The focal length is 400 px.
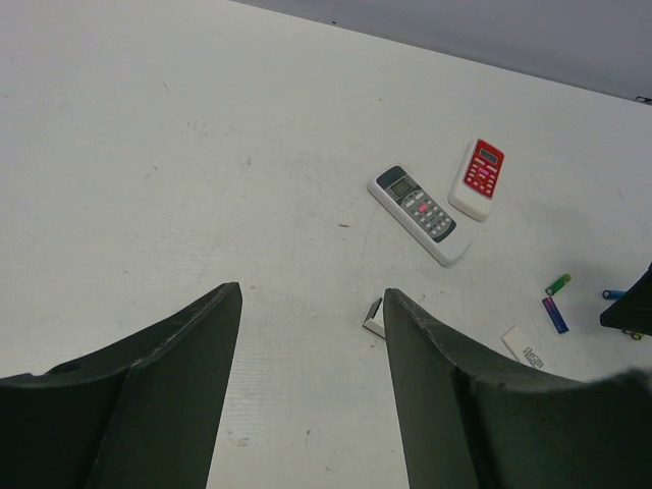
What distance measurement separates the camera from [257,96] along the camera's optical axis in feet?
1.578

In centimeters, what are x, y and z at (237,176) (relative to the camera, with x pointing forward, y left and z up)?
(42.0, 9.0, 7.6)

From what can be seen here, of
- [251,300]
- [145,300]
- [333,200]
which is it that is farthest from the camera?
[333,200]

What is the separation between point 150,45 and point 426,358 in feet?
1.693

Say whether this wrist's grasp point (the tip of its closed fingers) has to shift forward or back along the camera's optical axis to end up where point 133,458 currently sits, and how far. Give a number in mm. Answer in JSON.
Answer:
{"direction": "back", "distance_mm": 78}

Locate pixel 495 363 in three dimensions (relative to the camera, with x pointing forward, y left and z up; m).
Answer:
(0.079, -0.034, -0.023)

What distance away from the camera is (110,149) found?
1.282ft

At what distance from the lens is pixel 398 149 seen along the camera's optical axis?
1.681 feet

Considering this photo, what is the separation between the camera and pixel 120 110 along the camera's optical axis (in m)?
0.414

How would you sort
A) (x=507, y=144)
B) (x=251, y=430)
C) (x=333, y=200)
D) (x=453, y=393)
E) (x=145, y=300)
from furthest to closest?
(x=507, y=144) → (x=333, y=200) → (x=145, y=300) → (x=251, y=430) → (x=453, y=393)

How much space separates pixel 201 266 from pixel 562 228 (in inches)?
18.57

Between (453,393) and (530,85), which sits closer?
(453,393)

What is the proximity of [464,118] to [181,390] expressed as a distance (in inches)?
23.18

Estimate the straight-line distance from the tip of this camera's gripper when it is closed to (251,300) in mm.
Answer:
225

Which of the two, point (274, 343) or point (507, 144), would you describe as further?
point (507, 144)

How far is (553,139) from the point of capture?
63.0 centimetres

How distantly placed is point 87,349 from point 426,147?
44.4 centimetres

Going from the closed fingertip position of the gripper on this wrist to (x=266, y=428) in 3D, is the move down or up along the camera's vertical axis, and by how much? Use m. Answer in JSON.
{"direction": "down", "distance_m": 0.126}

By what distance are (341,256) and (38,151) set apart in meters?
0.304

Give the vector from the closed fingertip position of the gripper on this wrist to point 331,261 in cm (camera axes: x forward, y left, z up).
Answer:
(25.8, -1.3, 0.5)

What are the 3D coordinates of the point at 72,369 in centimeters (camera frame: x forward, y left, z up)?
(7.3, 4.6, -2.2)

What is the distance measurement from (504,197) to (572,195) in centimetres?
13.0

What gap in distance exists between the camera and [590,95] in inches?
28.91

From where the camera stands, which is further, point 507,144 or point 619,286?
point 507,144

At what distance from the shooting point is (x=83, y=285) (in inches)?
12.85

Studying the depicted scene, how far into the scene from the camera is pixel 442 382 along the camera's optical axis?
7.4 cm

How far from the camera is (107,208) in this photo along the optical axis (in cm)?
36.2
